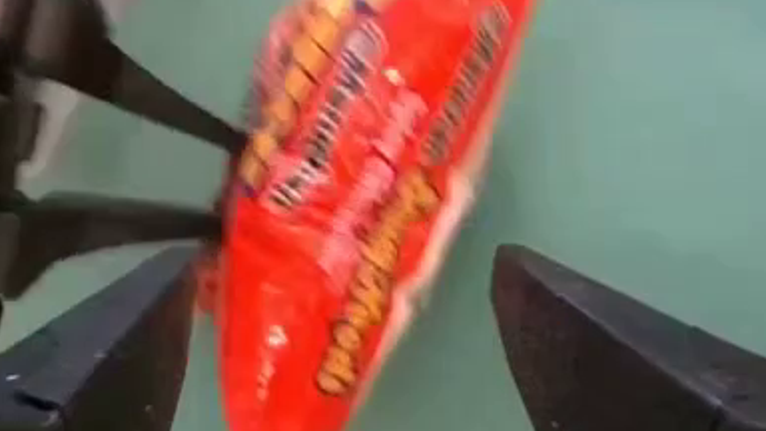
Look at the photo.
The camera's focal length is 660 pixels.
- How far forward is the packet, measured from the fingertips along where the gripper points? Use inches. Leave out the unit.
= 1.8
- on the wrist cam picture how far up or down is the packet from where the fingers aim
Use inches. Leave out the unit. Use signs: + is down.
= -0.1
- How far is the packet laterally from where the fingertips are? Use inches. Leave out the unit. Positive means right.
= 0.4
